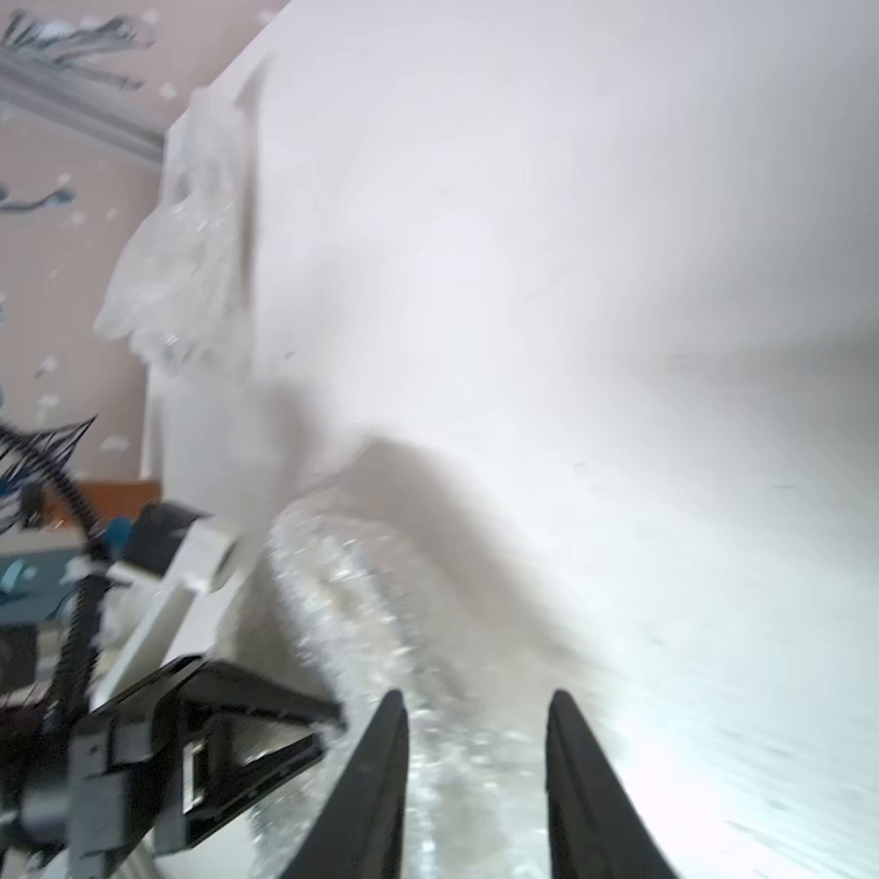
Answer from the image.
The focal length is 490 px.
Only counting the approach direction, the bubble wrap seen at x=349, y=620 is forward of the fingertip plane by 9.4 cm.
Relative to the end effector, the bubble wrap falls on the left.
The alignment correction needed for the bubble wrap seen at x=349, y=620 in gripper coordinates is 5.5 cm left and 7.4 cm down.
